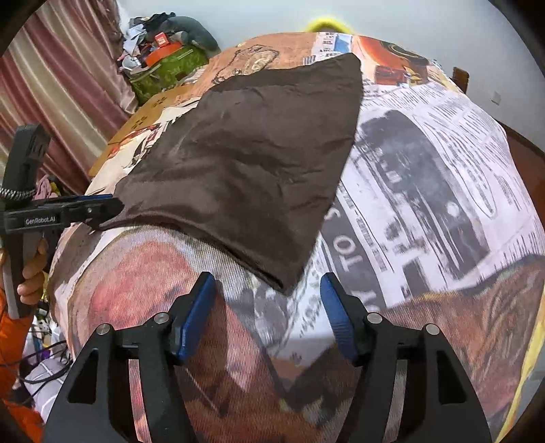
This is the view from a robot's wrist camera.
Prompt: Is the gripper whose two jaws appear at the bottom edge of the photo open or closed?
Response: Open

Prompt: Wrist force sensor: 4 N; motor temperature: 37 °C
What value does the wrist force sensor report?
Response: 4 N

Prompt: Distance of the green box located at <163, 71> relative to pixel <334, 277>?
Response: 167.9 cm.

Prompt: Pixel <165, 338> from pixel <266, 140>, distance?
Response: 19.3 cm.

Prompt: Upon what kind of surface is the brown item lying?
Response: A patchwork-patterned fabric cover

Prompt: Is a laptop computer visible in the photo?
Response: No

